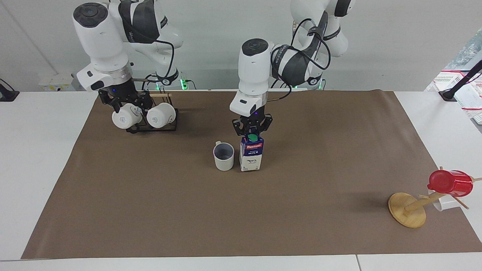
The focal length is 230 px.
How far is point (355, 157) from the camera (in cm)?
101.5
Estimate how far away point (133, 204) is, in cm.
87.7
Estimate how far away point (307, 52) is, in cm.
61.8
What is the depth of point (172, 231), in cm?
82.4
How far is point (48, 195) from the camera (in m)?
0.885
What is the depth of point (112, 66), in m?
0.571
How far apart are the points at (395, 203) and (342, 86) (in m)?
1.442
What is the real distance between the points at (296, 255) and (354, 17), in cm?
157.5
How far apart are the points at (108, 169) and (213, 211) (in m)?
0.479
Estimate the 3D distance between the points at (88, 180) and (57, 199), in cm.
11.7
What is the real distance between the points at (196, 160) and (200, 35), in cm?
103.8
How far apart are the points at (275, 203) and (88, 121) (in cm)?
94.7
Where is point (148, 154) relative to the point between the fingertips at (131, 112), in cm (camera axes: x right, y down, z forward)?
-3.6, 15.9, 23.3
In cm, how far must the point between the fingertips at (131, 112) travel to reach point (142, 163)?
28.7
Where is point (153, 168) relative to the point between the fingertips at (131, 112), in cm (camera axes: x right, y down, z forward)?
0.3, 21.7, 18.9
